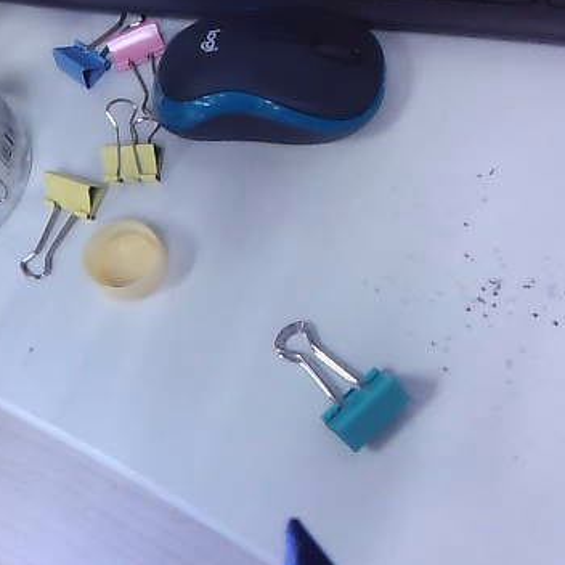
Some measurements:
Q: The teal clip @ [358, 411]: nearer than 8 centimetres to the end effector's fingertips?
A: no
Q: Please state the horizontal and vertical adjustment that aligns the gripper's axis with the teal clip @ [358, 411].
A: 6.5 centimetres right; 8.7 centimetres down
